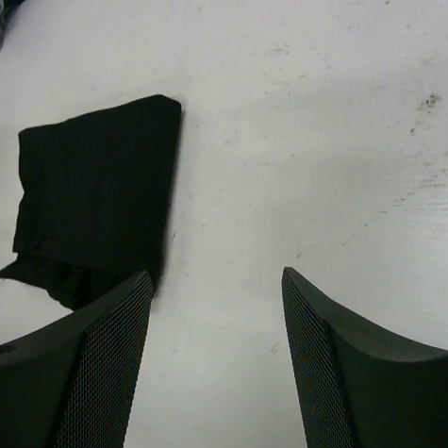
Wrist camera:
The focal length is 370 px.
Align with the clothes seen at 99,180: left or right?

left

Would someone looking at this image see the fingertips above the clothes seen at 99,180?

no

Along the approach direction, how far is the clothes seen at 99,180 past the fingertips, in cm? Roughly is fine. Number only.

17

